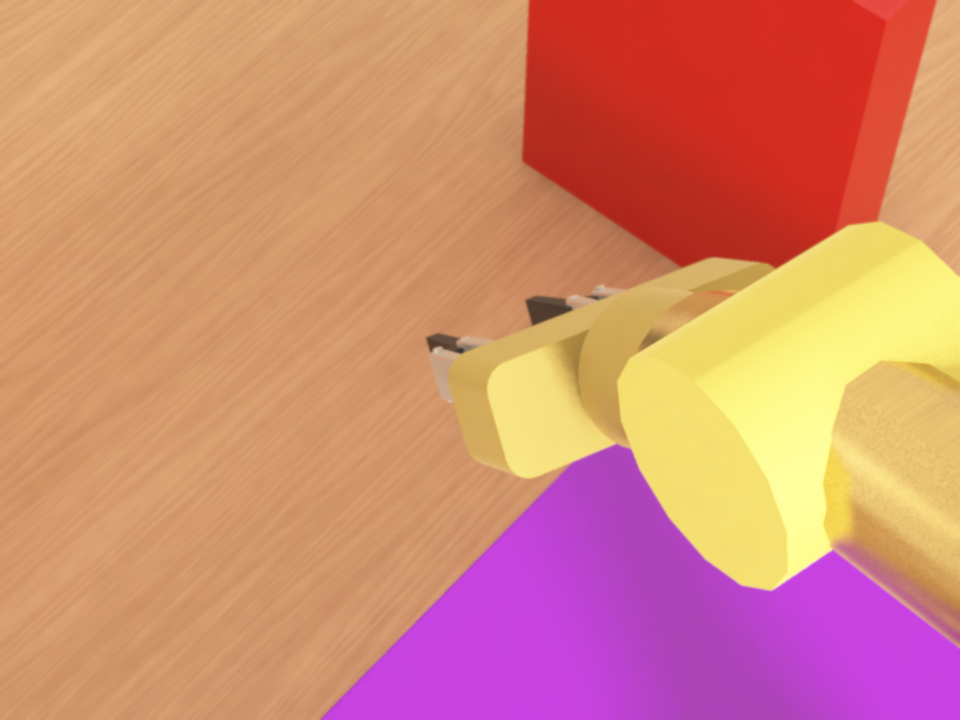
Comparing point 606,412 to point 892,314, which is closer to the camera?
point 892,314

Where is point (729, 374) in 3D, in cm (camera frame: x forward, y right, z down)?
(72.7, 8.6, 0.5)

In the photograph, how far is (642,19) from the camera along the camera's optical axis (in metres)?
2.091

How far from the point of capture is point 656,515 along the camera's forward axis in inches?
55.79

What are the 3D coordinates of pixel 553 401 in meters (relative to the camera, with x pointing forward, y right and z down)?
(0.872, 0.031, 0.017)

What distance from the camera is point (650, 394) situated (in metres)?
0.762

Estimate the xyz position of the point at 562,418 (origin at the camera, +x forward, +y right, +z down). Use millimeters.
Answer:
(875, 34, 24)

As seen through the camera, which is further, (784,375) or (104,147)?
(104,147)

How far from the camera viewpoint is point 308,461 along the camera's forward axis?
7.204 ft

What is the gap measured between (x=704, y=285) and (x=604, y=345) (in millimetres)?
66

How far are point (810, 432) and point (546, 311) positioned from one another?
31.7cm

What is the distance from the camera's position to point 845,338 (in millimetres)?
736

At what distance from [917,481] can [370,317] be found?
5.333ft

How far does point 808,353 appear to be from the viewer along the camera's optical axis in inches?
28.83

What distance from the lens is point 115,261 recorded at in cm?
234.0

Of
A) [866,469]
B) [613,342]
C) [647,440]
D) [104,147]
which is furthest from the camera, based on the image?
[104,147]

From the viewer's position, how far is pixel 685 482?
0.775 m

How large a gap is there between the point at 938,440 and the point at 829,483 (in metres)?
0.042

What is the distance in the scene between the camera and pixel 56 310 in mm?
2301

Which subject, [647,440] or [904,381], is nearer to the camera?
[904,381]

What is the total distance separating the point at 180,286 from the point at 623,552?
1.036m

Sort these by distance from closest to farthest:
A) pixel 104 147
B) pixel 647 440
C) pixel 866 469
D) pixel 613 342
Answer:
pixel 866 469 → pixel 647 440 → pixel 613 342 → pixel 104 147

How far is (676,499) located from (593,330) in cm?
10.6
